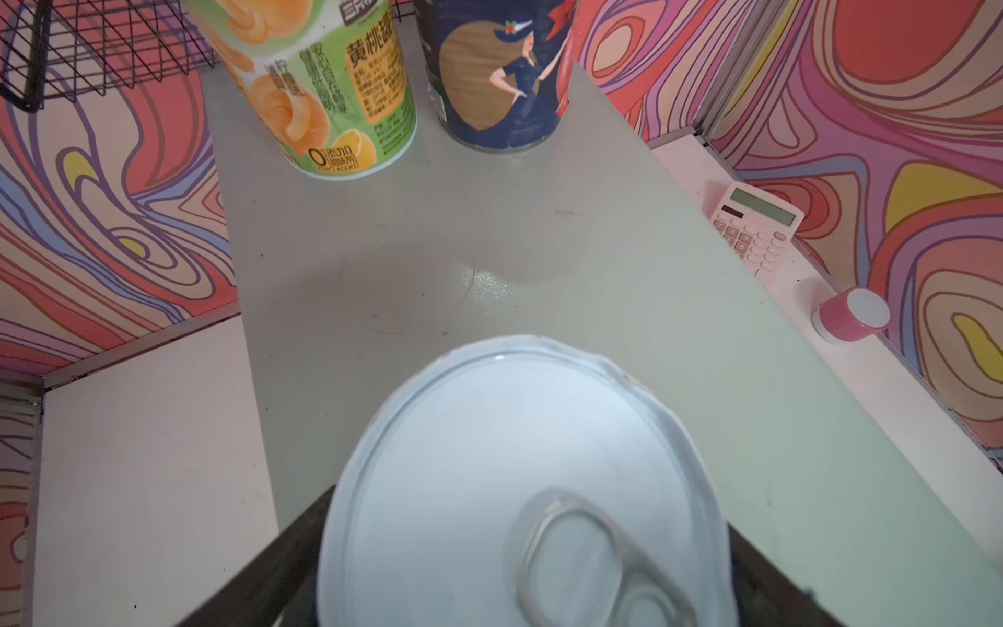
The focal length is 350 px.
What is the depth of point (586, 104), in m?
0.200
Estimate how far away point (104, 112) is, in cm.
32.6
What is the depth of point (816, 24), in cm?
50.6
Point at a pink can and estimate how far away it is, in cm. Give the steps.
Position in the image: (515, 461)
Edges: (339, 481), (709, 481)
Span in pixels = 709 - 339 = 370 px
Physical span ≈ 8.5 cm
Depth = focal length * physical span / span in pixels = 350 * 8.5 / 370 = 8.0 cm
